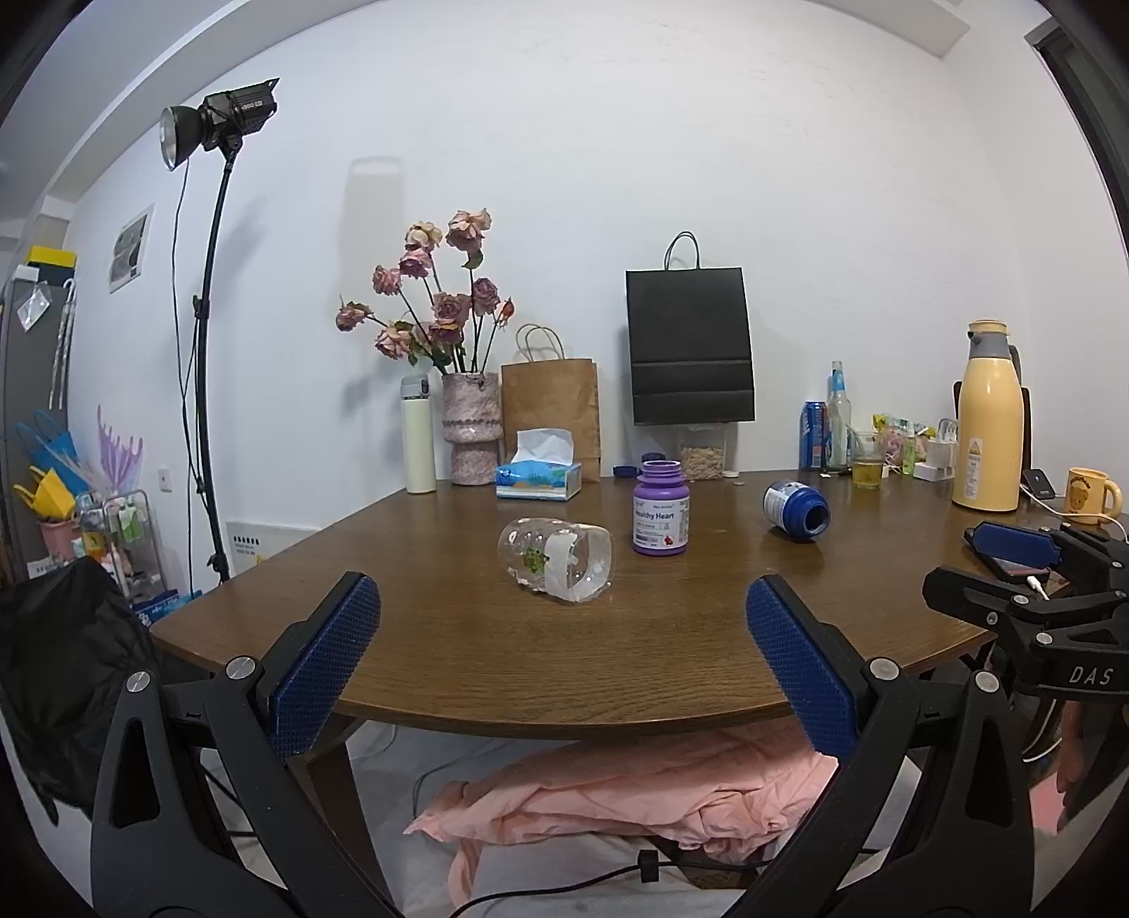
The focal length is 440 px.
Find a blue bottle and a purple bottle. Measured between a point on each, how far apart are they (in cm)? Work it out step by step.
Blue bottle: at (797, 510), depth ~ 46.0 cm
Purple bottle: at (661, 508), depth ~ 45.7 cm
Gap across the image ~ 17.2 cm
Depth gap = 46.0 - 45.7 = 0.3 cm
Distance = sqrt(gap across the image**2 + depth gap**2) = sqrt(17.2**2 + 0.3**2) = 17.2 cm
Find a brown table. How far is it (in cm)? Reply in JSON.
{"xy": [494, 657], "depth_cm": 28.0}
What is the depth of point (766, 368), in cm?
95.8
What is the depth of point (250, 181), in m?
0.973
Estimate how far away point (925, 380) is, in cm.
91.7
